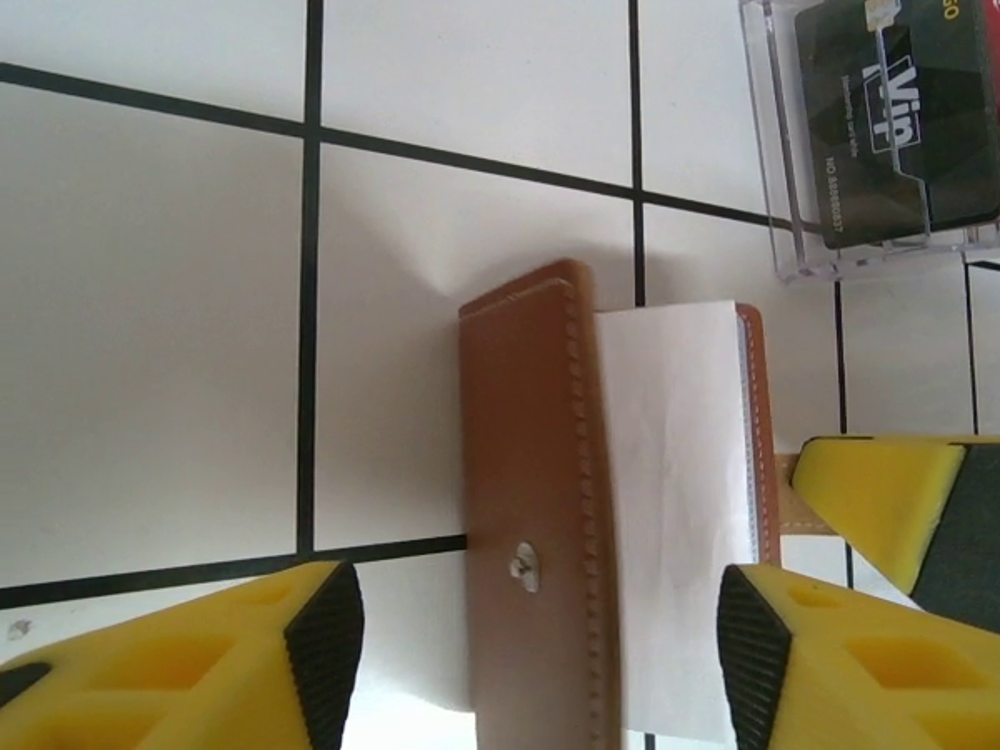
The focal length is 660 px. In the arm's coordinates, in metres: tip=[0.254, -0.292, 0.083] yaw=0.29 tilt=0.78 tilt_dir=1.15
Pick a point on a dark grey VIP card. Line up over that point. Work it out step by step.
Dark grey VIP card: at (935, 107)
Where the gripper would land: (367, 524)
Error right in the picture ≈ 0.172 m
Error up in the picture ≈ 0.127 m
Picture right, in the arm's axes = (cos(yaw), sin(yaw)) = (cos(0.29), sin(0.29)) = (0.958, 0.286)
Picture up, in the arm's axes = (-sin(yaw), cos(yaw)) = (-0.286, 0.958)
Move = error right * picture right + error up * picture up = 0.172 * (0.958, 0.286) + 0.127 * (-0.286, 0.958) = (0.128, 0.171) m
New position = tip + move = (0.254, -0.292) + (0.128, 0.171) = (0.382, -0.121) m
Distance to move = sqrt(0.128^2 + 0.171^2) = 0.214 m
Lined up before the move (within 0.02 m)? 0.214 >= 0.02, so no
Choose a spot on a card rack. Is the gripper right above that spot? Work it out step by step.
Card rack: at (909, 67)
Where the gripper would land: (367, 524)
Error right in the picture ≈ 0.167 m
Error up in the picture ≈ 0.142 m
Picture right, in the arm's axes = (cos(yaw), sin(yaw)) = (cos(0.29), sin(0.29)) = (0.958, 0.286)
Picture up, in the arm's axes = (-sin(yaw), cos(yaw)) = (-0.286, 0.958)
Move = error right * picture right + error up * picture up = 0.167 * (0.958, 0.286) + 0.142 * (-0.286, 0.958) = (0.119, 0.184) m
New position = tip + move = (0.254, -0.292) + (0.119, 0.184) = (0.373, -0.108) m
Distance to move = sqrt(0.119^2 + 0.184^2) = 0.219 m
Lined up (within 0.02 m)? 0.219 >= 0.02, so no
